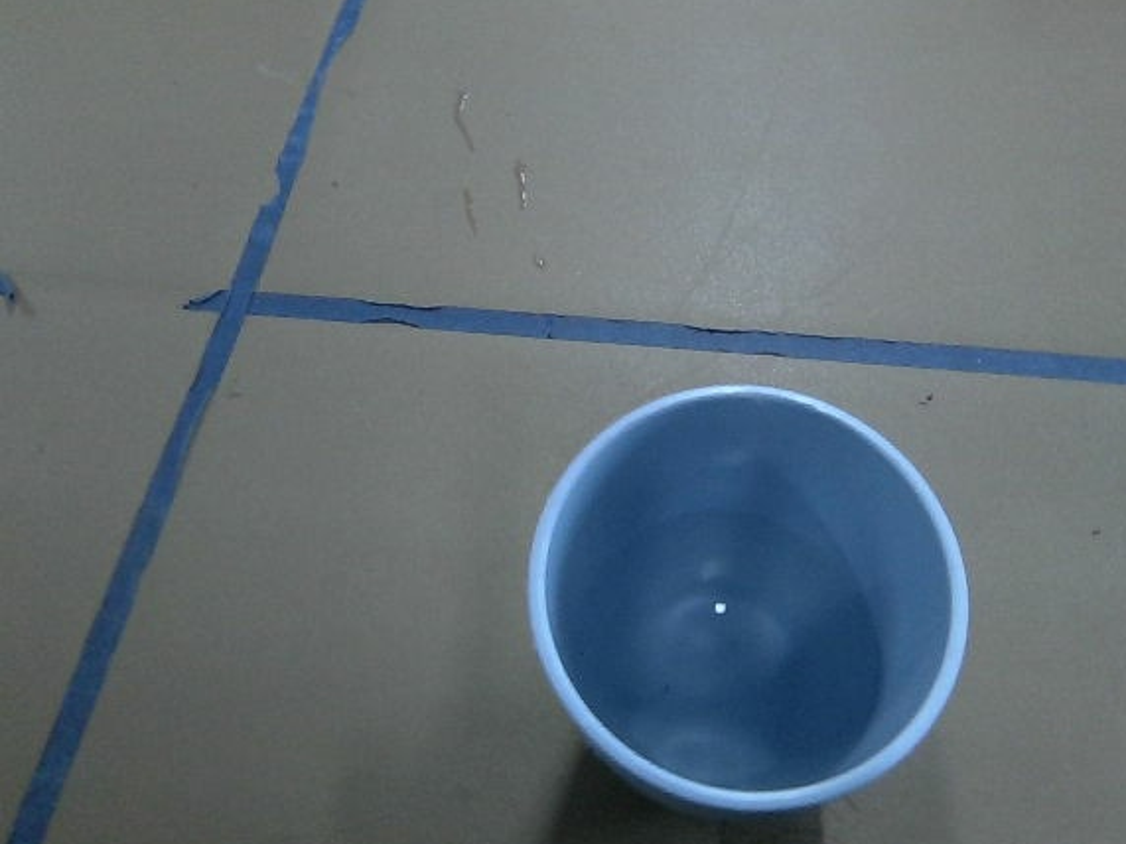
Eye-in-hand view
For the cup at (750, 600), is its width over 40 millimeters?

yes

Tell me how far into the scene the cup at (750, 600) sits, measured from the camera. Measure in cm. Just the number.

25

